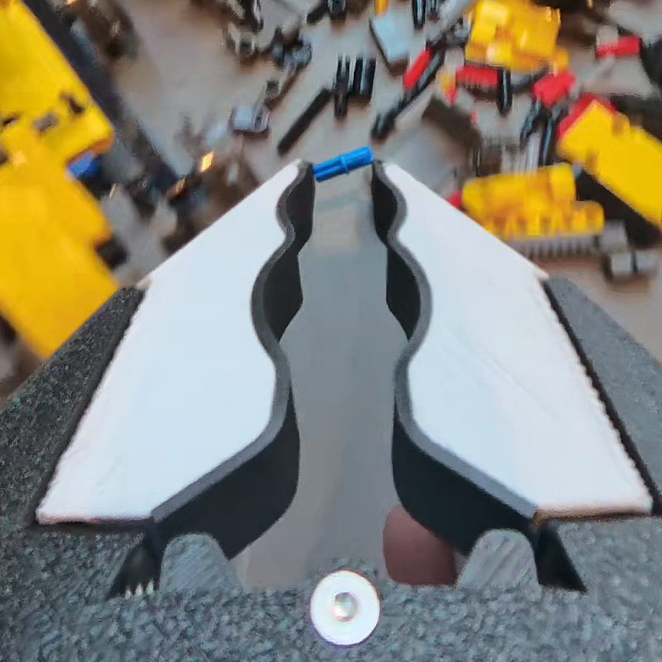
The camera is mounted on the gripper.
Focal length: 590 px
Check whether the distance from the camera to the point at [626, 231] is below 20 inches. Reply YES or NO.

YES

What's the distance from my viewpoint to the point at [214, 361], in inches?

The depth is 3.3 inches.

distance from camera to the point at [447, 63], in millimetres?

Close to 212 millimetres.

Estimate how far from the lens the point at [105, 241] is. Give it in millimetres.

Approximately 169 millimetres.

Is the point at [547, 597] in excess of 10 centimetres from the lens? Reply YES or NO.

NO

